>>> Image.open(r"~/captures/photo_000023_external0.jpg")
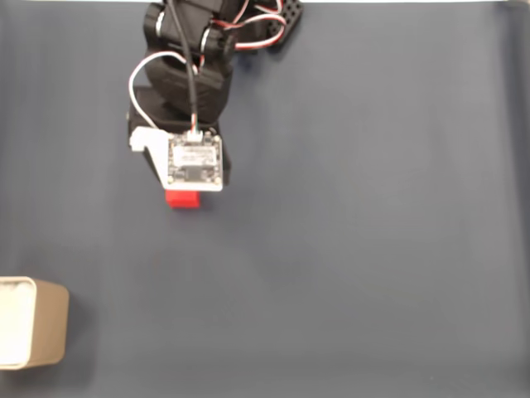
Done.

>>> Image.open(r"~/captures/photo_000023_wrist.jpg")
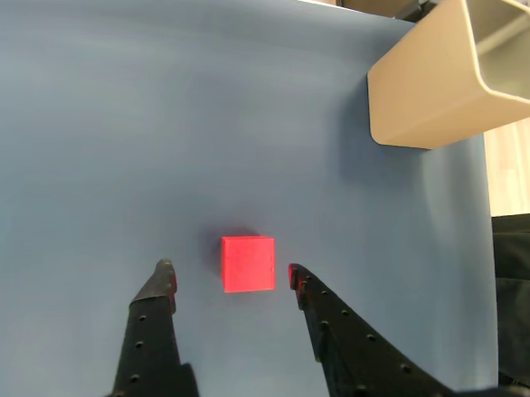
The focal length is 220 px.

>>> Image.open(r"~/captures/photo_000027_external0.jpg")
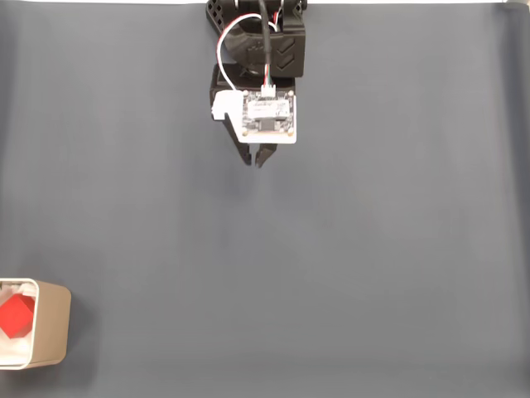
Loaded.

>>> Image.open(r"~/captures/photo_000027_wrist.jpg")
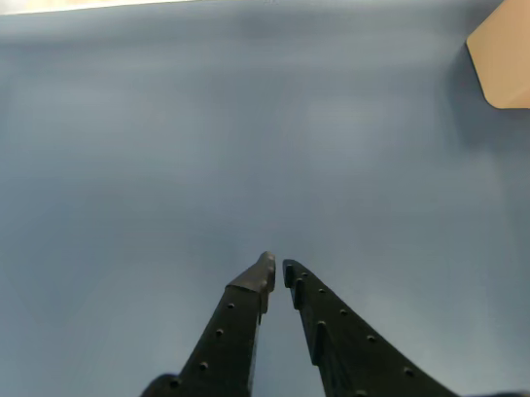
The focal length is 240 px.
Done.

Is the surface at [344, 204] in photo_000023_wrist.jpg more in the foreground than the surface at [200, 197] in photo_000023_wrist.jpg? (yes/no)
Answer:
No.
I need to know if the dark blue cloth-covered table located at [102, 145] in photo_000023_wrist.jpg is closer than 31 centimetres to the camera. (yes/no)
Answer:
Yes.
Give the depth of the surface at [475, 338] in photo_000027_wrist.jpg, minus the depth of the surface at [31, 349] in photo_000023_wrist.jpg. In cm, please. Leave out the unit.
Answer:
4.7
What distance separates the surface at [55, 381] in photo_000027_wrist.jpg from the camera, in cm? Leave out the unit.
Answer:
15.7
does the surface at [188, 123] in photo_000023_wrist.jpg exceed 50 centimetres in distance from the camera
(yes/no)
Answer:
No.
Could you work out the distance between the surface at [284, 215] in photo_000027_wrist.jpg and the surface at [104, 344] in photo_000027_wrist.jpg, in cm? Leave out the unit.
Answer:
16.1
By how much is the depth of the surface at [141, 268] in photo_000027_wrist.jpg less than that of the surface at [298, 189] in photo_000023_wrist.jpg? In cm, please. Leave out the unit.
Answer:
3.4
